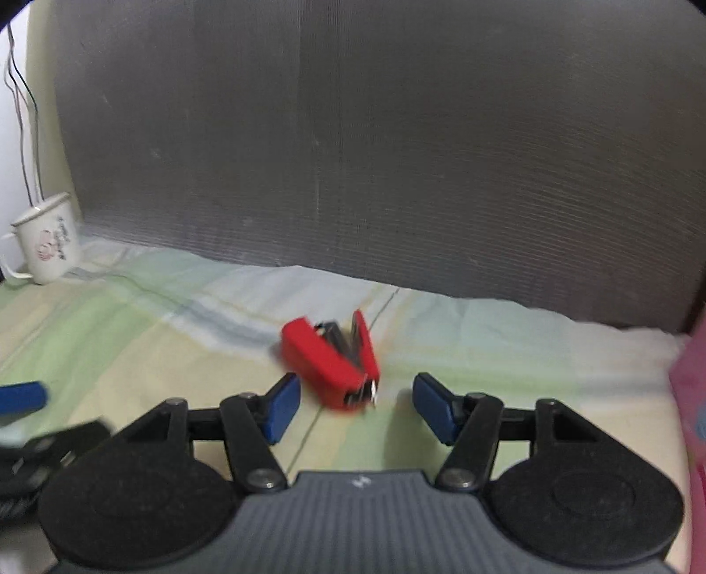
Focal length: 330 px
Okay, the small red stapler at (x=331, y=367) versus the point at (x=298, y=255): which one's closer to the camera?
The small red stapler at (x=331, y=367)
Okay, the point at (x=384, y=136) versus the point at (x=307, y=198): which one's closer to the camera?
The point at (x=384, y=136)
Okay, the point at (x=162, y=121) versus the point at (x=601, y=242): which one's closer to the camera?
The point at (x=601, y=242)
